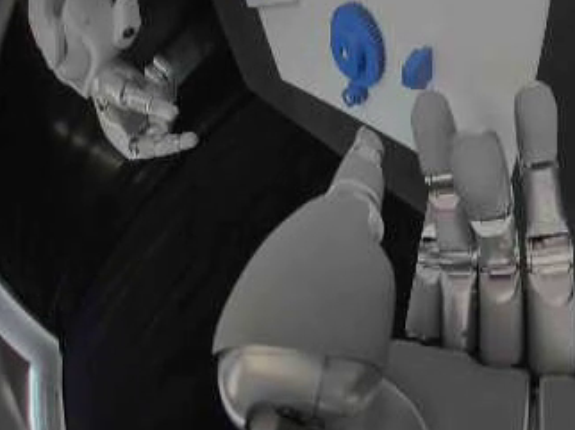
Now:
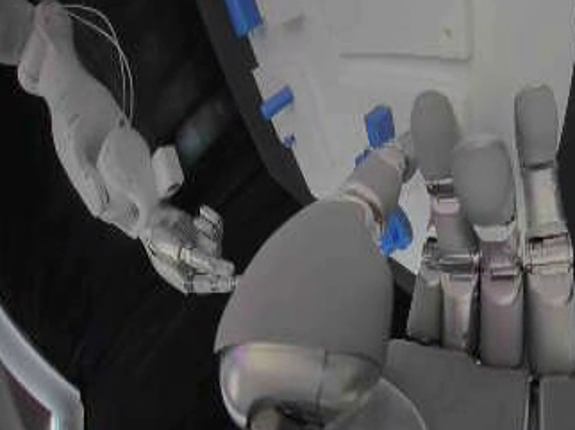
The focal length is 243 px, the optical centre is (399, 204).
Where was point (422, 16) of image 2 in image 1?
out of view
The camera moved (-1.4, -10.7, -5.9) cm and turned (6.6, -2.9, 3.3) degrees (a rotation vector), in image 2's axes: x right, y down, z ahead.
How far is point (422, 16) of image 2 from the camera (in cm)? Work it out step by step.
In image 1: out of view, so can't triangulate
Depth ≈ 11.9 cm
